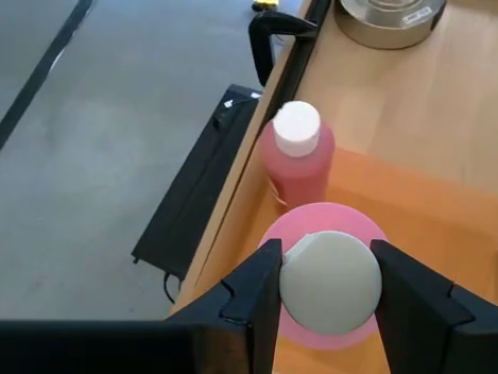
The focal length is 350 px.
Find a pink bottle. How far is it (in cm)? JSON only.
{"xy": [296, 142], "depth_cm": 20.0}
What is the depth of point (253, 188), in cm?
34.5
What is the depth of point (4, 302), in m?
1.18
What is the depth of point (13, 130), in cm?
140.3
